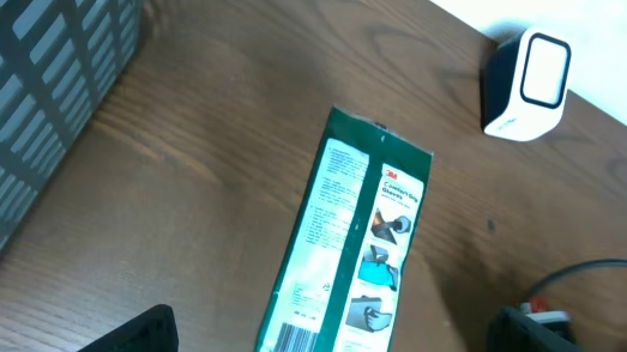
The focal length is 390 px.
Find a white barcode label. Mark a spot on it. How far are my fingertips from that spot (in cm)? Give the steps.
Where the fingertips would meet: pixel (325, 327), depth ≈ 9.5 cm
White barcode label: pixel (295, 344), depth ≈ 36.6 cm
Forward = object depth − fingertip depth = 36.6 − 9.5 = 27.1 cm
Right of the fingertips ≈ -3.1 cm
Down from the fingertips ≈ 11.2 cm
Total distance = √(forward² + right² + down²) = √(27.1² + (-3.1)² + 11.2²) = 29.5 cm
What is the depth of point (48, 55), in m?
0.213
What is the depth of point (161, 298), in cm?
34.3
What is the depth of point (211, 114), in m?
0.391
